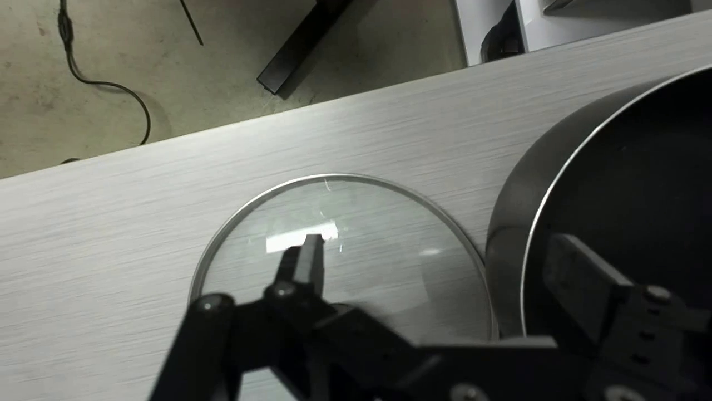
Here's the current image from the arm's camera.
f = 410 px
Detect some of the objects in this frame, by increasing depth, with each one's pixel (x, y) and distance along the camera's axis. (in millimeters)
black cooking pot: [628, 174], 282 mm
glass pot lid: [390, 253], 326 mm
black metal leg: [296, 49], 1116 mm
black cable: [65, 27], 1194 mm

